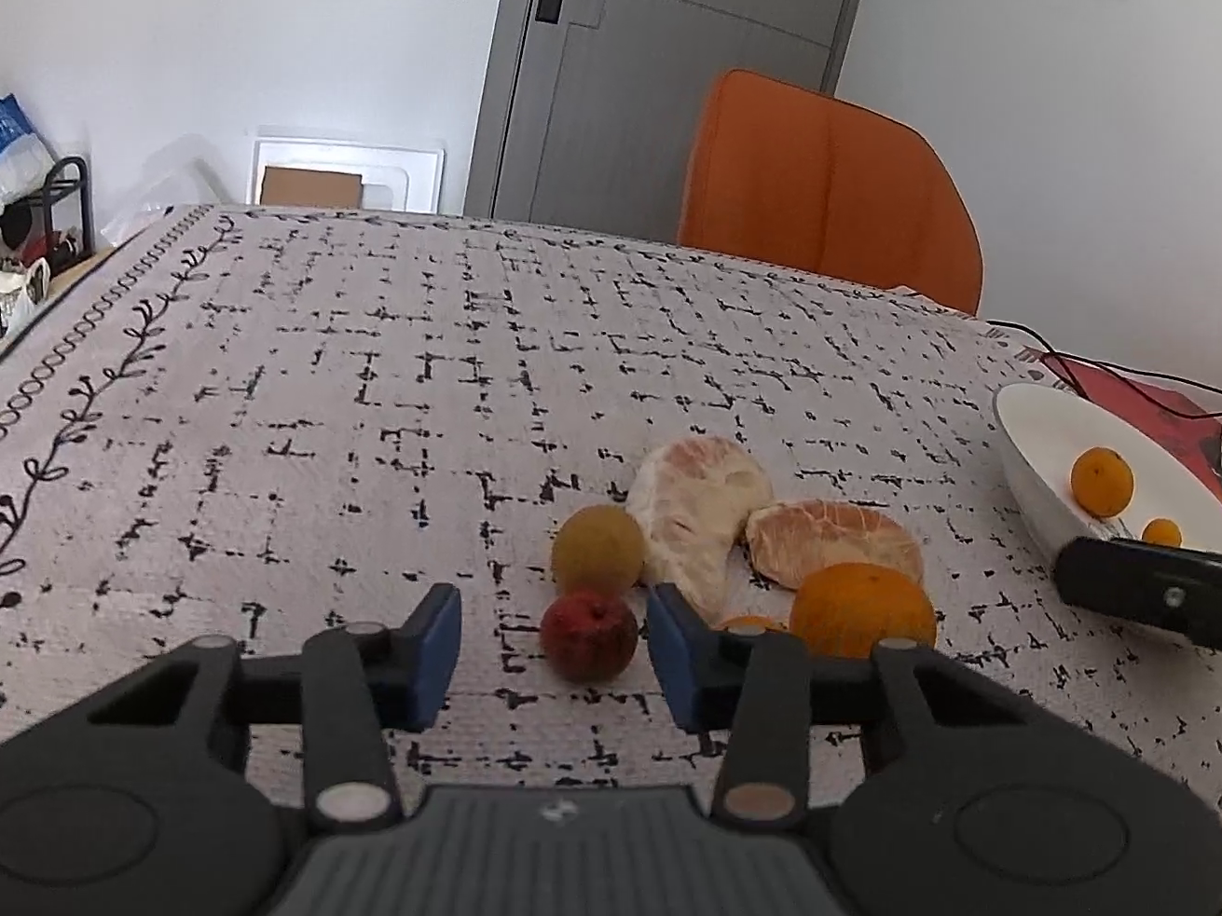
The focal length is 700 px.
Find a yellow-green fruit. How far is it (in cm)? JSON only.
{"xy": [598, 548], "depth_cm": 19.0}
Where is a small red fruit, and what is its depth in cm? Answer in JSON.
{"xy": [588, 638], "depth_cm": 16.3}
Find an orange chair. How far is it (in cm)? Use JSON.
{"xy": [827, 185], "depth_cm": 79.4}
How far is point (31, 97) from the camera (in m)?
1.242
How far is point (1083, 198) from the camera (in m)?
0.867
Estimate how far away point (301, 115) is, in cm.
145.7
